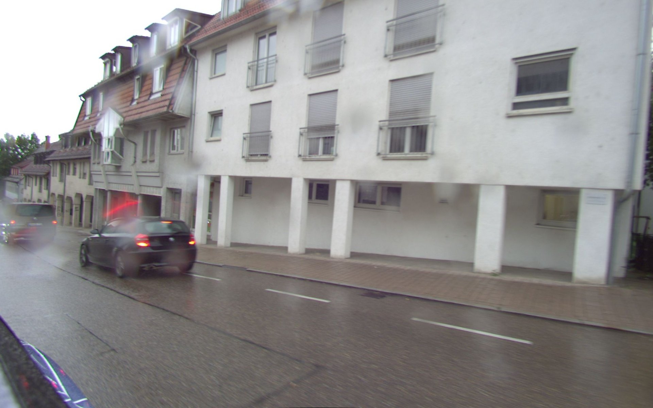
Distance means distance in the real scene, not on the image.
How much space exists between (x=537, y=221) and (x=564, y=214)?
61cm

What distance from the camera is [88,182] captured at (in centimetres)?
3033

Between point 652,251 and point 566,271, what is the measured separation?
130 inches

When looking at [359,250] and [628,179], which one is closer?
[628,179]

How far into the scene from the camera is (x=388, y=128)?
964 cm

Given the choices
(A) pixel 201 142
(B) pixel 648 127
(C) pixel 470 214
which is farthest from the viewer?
(A) pixel 201 142

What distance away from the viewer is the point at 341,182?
1251cm

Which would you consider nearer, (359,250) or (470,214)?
(470,214)

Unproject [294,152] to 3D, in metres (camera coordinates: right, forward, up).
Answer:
(-0.94, 11.90, 1.72)

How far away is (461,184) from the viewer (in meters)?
8.66

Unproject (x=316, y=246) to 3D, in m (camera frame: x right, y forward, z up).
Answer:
(-0.21, 13.21, -1.66)

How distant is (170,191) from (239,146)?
6.63m

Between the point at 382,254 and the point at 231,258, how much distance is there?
5.13 m

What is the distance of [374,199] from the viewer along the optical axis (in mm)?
11711

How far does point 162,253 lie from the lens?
7072mm

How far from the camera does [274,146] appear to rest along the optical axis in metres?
12.6

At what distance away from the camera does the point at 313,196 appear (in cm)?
1367

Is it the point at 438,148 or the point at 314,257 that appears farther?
the point at 314,257

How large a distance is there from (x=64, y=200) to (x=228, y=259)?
1348 inches

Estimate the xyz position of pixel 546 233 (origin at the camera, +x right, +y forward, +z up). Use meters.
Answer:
(5.62, 8.45, -0.73)

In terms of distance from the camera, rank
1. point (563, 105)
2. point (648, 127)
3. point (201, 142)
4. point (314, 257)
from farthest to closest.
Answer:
point (201, 142), point (314, 257), point (563, 105), point (648, 127)

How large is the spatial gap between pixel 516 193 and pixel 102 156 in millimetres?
25482

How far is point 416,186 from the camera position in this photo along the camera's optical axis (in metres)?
10.7
